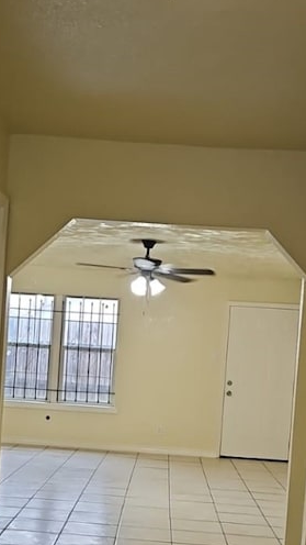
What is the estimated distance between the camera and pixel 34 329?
398 inches

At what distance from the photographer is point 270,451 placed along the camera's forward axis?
985 cm

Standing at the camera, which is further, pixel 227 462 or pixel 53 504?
pixel 227 462

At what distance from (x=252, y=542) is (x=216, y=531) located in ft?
1.10

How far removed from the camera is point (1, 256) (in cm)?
386

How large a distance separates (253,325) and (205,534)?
174 inches

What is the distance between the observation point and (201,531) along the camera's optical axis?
5.91 m

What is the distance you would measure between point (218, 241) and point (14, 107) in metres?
3.75

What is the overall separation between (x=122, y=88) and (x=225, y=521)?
417 cm

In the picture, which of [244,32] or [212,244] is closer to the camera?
[244,32]

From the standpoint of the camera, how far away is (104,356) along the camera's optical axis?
1003cm

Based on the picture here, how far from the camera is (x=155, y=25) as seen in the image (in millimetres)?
2552

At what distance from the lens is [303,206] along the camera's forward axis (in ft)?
13.0

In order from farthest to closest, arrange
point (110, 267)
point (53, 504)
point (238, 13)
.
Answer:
point (110, 267)
point (53, 504)
point (238, 13)

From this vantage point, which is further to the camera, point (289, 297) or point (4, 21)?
point (289, 297)

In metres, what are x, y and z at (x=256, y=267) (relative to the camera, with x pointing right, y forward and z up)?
(1.10, 8.86, 0.04)

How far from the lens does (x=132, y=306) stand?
395 inches

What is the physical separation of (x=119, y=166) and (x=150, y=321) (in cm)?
613

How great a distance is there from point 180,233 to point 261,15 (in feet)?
14.4

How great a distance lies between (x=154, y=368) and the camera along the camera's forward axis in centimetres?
995

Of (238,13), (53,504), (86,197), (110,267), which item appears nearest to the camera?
(238,13)

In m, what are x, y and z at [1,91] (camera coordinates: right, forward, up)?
(-0.60, 3.33, 0.70)

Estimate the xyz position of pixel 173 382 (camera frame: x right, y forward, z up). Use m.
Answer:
(0.25, 9.93, -1.35)
